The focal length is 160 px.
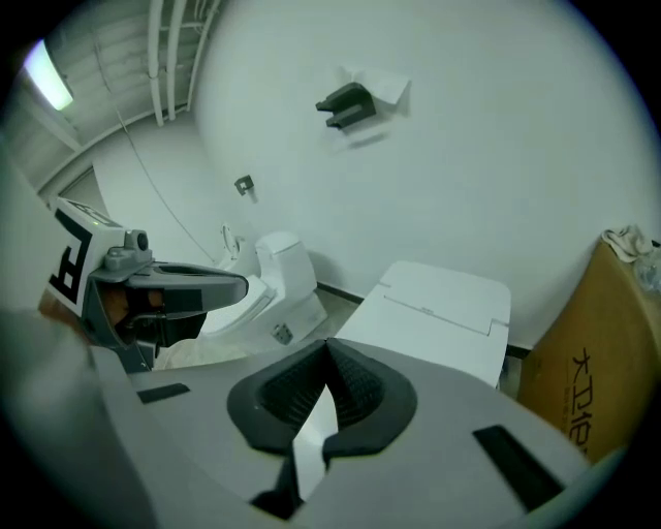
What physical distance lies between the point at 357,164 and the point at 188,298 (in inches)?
25.87

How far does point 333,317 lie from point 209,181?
2.284 metres

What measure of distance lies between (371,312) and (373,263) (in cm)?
39.5

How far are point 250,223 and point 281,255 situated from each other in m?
1.197

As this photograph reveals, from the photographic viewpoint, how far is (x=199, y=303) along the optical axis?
0.102 meters

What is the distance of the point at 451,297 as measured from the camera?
0.398 meters

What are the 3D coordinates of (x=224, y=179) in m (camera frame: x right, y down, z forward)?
(-1.231, -0.982, 1.504)

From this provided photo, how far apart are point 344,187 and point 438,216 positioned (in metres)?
0.405

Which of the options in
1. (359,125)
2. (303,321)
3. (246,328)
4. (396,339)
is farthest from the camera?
(303,321)

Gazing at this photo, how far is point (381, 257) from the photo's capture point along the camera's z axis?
0.757 m

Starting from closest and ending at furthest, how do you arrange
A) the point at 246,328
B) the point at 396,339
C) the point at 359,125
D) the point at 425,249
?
the point at 396,339, the point at 359,125, the point at 425,249, the point at 246,328

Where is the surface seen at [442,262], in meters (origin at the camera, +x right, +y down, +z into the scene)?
(0.450, -0.001, 0.548)

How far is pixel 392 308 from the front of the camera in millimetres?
455

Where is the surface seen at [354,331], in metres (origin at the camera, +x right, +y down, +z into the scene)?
(0.073, 0.199, 0.434)

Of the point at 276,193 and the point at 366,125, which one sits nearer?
the point at 366,125

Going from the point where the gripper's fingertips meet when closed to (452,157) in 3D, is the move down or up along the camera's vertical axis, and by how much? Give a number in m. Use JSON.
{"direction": "up", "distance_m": 0.362}

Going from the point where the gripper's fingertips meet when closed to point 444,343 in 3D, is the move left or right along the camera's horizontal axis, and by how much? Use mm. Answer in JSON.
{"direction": "right", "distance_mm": 299}

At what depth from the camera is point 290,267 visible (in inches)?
31.52

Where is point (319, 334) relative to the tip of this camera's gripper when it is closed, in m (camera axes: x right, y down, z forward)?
(-0.062, 0.431, 0.903)

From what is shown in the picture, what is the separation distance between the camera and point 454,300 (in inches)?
15.26

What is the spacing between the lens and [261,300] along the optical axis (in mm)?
763

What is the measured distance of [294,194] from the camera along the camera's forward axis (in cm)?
90.2

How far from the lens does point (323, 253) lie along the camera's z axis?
1065mm

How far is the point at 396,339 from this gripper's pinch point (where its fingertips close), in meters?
0.358

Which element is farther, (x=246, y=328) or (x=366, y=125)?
(x=246, y=328)

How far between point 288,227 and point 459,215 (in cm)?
106.0
